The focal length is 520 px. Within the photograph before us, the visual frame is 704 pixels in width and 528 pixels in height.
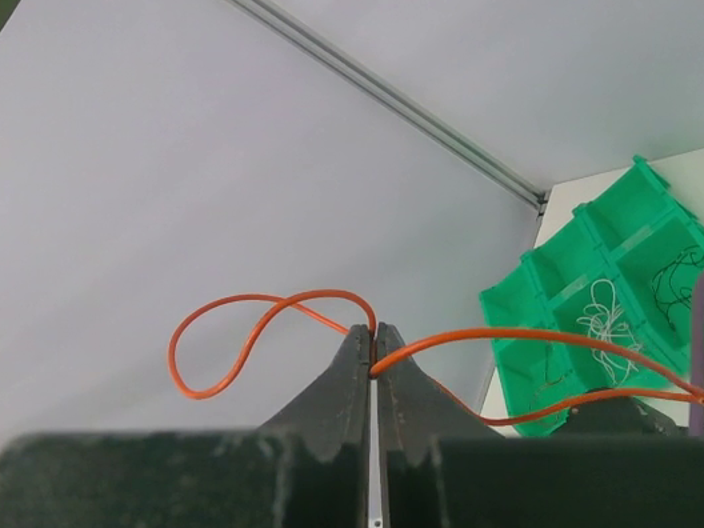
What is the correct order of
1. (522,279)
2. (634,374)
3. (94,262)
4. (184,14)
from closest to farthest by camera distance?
(634,374) < (94,262) < (184,14) < (522,279)

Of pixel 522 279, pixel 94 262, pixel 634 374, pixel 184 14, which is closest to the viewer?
pixel 634 374

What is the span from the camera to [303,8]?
860 millimetres

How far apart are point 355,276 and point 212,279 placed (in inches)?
9.75

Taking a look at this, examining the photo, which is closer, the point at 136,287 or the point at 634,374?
the point at 634,374

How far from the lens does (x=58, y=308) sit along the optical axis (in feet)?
2.43

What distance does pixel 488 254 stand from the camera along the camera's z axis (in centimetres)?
106.2

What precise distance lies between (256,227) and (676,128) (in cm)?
67.2

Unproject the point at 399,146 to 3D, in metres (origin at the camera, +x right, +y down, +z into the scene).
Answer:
(0.091, -0.224, 0.987)

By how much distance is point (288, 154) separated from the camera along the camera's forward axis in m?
0.90

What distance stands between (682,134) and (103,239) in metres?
0.88

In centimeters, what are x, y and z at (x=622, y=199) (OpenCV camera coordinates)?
(45.2, -10.8, 84.6)

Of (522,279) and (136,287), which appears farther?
(522,279)

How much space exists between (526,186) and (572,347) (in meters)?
0.45

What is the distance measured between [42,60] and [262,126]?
0.32 metres

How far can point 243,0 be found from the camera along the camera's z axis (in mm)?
863

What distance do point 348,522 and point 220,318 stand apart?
0.81 m

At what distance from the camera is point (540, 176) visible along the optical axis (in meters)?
1.04

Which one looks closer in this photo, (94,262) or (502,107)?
(94,262)

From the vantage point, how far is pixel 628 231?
2.703 feet

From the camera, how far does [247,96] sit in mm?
873

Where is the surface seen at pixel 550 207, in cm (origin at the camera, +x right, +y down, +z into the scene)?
(40.0, -11.4, 102.9)

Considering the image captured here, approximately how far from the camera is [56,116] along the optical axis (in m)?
0.76
